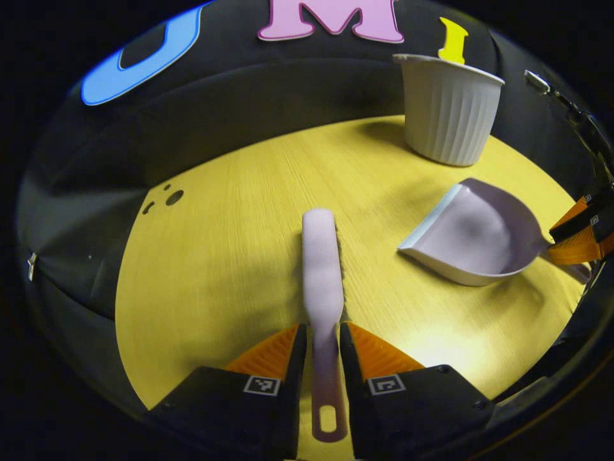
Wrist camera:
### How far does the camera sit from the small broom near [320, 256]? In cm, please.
15.9 cm

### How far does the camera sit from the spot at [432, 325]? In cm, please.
15.7 cm

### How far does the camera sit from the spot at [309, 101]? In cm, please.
37.0 cm

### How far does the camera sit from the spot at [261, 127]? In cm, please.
40.4 cm

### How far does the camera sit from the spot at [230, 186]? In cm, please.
35.2 cm

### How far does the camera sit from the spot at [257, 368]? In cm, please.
8.1 cm

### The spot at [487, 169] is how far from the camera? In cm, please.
28.2 cm

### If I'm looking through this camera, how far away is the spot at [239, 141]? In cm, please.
42.1 cm

